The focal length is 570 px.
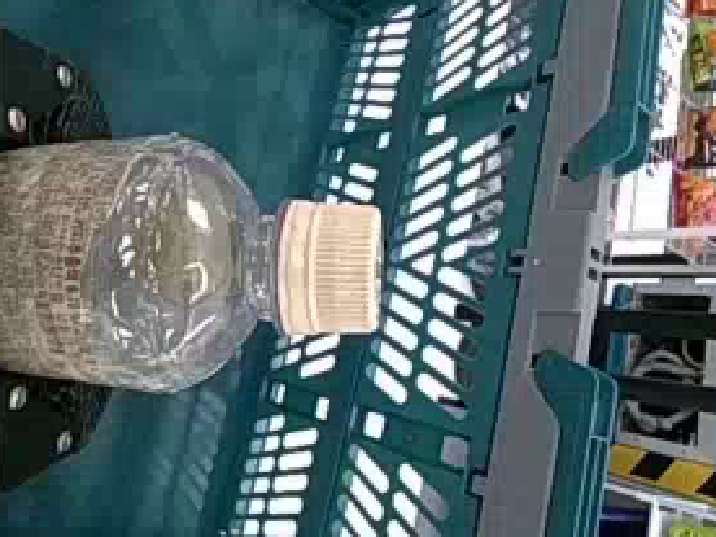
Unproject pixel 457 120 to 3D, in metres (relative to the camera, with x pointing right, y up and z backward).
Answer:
(0.055, 0.083, -0.319)

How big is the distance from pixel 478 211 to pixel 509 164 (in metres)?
0.027

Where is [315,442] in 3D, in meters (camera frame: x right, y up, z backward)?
(-0.025, -0.099, -0.324)

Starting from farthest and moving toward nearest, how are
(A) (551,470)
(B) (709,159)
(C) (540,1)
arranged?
(B) (709,159) > (C) (540,1) > (A) (551,470)

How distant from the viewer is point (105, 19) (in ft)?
1.108

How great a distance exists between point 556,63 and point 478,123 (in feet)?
0.168

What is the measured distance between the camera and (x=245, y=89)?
397 millimetres

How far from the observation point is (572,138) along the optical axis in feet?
0.818

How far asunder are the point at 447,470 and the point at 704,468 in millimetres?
1831

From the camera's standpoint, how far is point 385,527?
10.55 inches

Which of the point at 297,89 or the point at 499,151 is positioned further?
the point at 297,89

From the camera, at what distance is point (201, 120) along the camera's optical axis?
0.376m

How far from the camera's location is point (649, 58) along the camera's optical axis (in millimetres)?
245

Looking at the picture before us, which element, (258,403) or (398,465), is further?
(258,403)

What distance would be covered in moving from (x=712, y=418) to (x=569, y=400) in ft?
6.139

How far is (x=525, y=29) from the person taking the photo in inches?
11.53

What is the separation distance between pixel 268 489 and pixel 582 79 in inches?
11.22

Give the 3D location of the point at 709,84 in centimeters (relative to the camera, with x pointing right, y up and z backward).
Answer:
(72.2, 38.1, -120.0)

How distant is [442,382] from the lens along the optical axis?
0.269m

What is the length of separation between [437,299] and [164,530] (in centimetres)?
23.5

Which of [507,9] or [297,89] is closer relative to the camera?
[507,9]

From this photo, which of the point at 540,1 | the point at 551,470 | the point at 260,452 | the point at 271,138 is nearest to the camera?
the point at 551,470

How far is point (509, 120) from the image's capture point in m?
0.285
